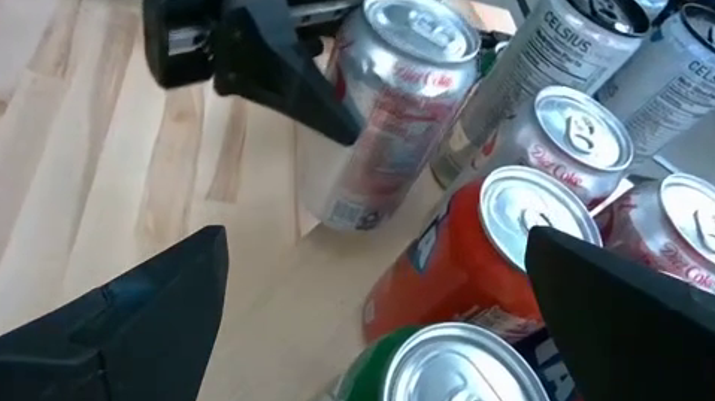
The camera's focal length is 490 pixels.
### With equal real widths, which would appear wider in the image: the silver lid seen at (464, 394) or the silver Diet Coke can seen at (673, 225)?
the silver lid

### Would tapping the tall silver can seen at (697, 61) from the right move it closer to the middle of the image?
yes

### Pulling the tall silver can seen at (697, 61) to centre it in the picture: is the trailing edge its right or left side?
right

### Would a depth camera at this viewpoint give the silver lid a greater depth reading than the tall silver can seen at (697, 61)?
no

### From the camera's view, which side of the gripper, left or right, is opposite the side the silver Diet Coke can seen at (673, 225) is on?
left

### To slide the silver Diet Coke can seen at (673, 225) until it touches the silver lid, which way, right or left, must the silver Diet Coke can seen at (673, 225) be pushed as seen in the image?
left

